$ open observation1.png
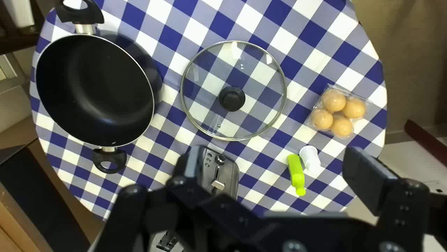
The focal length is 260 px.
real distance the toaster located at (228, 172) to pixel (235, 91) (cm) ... 20.1
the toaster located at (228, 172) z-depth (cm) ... 62.9
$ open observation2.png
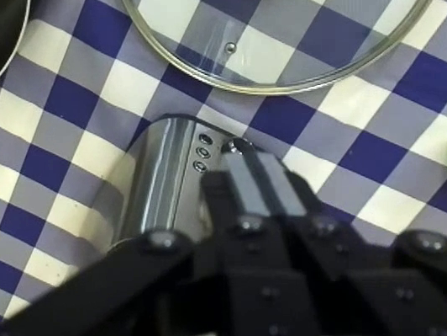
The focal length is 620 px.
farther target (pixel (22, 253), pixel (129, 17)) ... pixel (22, 253)
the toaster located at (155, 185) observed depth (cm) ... 47.0
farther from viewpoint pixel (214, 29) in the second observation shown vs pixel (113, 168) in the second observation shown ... pixel (113, 168) in the second observation shown
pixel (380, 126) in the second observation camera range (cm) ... 54.9
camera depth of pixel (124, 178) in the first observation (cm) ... 76.6
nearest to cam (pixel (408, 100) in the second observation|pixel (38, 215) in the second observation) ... pixel (408, 100) in the second observation
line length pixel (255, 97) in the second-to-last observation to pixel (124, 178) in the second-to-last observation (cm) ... 46.2
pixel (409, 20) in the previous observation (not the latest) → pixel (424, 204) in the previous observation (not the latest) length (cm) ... 149.0
